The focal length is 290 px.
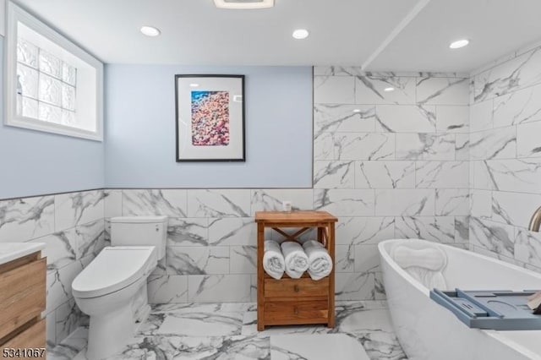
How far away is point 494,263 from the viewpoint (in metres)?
2.06

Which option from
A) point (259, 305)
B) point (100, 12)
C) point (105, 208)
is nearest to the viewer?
point (100, 12)

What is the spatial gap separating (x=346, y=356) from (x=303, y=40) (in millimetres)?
2299

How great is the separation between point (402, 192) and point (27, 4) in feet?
10.4

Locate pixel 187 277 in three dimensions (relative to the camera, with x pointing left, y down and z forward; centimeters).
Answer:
(78, 92, 273)

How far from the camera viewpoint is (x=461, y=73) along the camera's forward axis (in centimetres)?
280

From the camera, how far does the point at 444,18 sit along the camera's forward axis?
1.81 meters

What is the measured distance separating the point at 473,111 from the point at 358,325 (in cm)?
224

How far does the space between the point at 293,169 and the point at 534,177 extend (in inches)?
72.8

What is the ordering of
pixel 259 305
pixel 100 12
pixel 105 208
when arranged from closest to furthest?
pixel 100 12 < pixel 259 305 < pixel 105 208

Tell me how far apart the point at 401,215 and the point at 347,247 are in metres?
0.62

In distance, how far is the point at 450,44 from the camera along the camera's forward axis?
2.19m

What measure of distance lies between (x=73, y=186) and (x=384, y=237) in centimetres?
273

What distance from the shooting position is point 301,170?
9.10 feet

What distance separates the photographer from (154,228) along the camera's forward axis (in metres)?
2.53

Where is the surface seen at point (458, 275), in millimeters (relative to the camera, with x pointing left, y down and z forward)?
(-1519, 768, 2342)

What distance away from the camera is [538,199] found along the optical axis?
83.4 inches

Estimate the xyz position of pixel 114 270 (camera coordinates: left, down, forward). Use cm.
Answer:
(114, 66, 212)

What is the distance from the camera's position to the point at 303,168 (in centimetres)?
277

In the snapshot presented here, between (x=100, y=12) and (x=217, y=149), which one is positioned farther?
(x=217, y=149)

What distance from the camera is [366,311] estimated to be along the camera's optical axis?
260 cm

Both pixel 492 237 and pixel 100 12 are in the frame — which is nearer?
pixel 100 12
